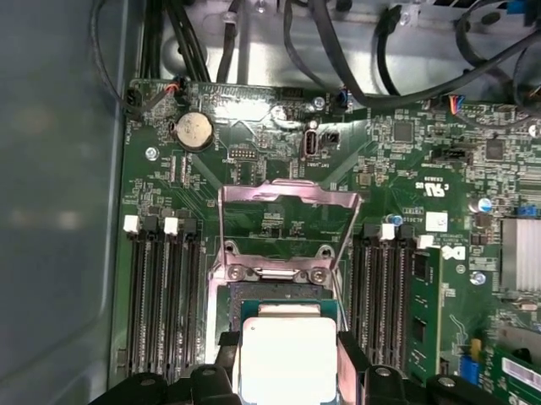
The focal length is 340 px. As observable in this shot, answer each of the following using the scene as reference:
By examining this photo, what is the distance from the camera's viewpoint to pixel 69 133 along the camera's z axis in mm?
138

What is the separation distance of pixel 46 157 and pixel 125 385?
85 millimetres

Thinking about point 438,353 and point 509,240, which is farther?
point 509,240

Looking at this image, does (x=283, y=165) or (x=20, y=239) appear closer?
(x=20, y=239)

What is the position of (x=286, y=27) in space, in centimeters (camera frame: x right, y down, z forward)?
(1.1, -11.0, 20.5)

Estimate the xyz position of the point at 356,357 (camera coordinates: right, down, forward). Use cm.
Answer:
(3.2, 5.6, 12.4)

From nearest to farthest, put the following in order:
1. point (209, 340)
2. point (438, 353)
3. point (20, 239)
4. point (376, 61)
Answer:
point (20, 239) → point (438, 353) → point (209, 340) → point (376, 61)

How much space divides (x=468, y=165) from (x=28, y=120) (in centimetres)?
22.1

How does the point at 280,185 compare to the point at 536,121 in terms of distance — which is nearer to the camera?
the point at 280,185

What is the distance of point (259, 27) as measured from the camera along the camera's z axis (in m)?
0.211

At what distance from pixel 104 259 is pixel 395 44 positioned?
0.718 feet

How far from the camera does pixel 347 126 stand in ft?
0.650

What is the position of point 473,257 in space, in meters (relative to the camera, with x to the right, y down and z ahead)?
(0.123, 0.031, 0.199)

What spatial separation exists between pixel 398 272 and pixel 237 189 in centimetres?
11.1

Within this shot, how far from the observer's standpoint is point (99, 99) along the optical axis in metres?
0.164

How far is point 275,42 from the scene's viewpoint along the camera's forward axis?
0.212 meters

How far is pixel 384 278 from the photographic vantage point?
0.627 ft

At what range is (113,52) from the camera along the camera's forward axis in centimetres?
17.5

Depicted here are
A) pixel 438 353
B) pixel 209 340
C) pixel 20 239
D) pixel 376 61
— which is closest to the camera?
pixel 20 239

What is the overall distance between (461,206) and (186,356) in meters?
0.183

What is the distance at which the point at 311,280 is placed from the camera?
18.8 centimetres

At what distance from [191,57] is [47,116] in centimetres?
10.7

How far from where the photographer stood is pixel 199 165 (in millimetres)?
192
